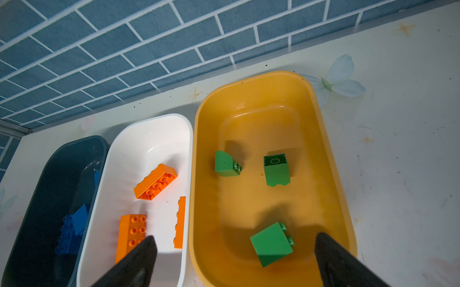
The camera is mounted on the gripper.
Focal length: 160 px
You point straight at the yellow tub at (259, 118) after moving 5 cm right and 1 cm up.
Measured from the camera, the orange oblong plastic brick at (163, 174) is 27 cm away.
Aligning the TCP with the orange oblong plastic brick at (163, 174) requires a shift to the left.
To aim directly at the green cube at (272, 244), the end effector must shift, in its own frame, down.
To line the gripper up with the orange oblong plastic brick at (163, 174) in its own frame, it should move 11 cm left and 7 cm down.
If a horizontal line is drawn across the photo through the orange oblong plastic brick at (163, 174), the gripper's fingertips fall below it.
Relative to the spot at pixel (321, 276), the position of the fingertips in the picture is higher.
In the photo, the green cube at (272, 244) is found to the right of the gripper.
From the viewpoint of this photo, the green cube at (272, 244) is 18 cm away.
